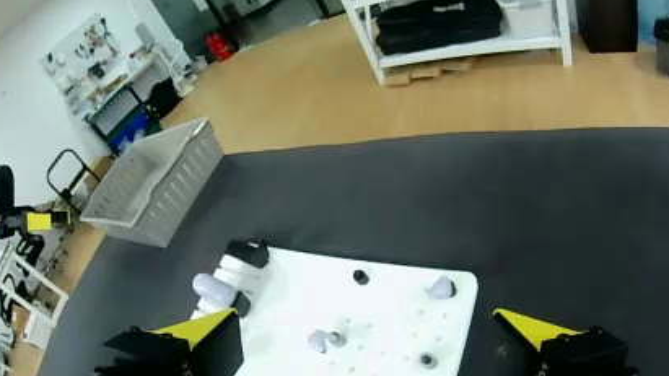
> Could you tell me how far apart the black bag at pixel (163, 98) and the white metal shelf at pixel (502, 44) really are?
161.8 inches
